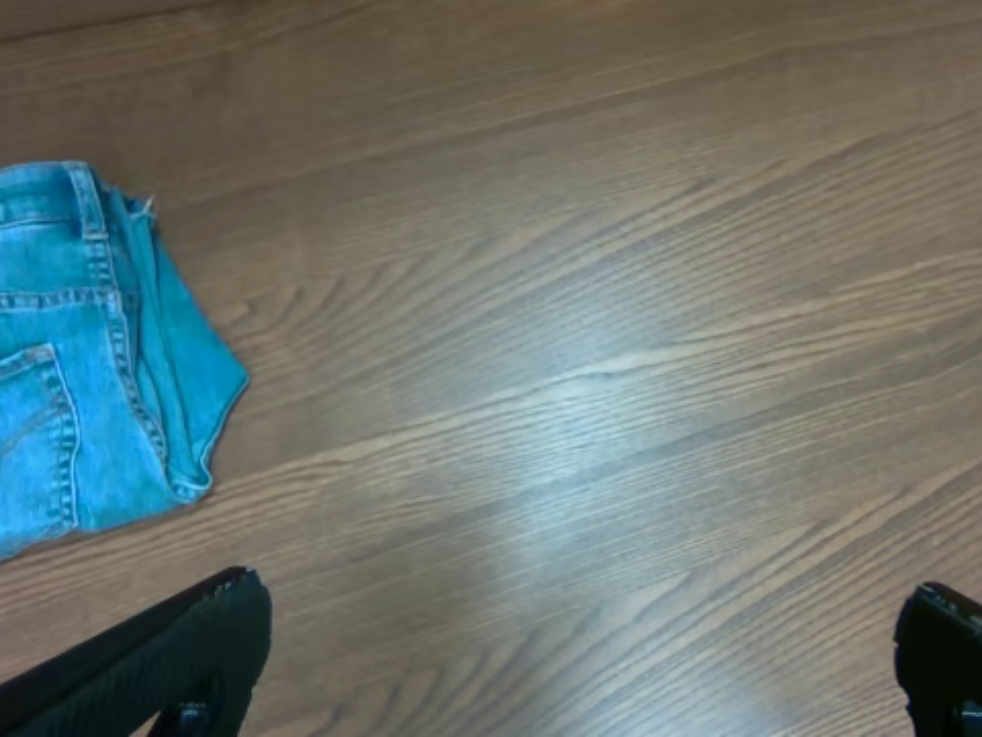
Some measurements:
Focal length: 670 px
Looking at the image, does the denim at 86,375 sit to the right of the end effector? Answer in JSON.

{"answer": false}

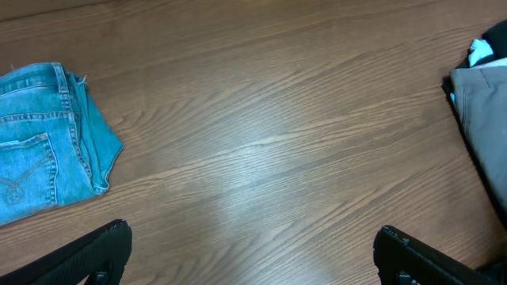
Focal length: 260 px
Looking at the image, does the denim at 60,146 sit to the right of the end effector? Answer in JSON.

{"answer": false}

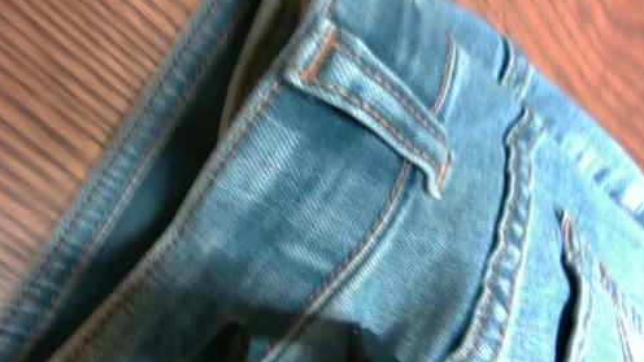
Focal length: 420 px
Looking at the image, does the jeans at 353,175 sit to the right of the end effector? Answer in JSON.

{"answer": true}

